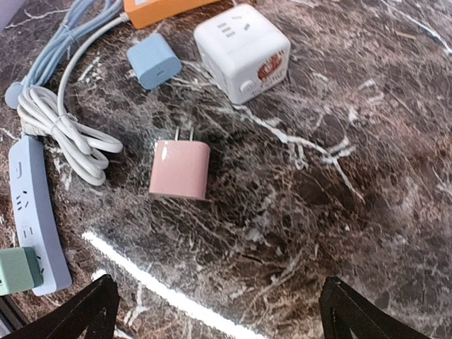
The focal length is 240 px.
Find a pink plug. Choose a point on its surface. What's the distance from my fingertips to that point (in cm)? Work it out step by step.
Where the fingertips would meet: pixel (220, 293), depth ≈ 9.4 cm
Pink plug: pixel (180, 170), depth ≈ 17.8 cm
Forward = object depth - fingertip depth = 17.8 - 9.4 = 8.4 cm
Right of the fingertips ≈ -2.9 cm
Down from the fingertips ≈ -5.2 cm
Total distance = √(forward² + right² + down²) = √(8.4² + (-2.9)² + (-5.2)²) = 10.3 cm
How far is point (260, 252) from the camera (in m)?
0.18
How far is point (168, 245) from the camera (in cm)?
19.4
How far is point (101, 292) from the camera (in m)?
0.08
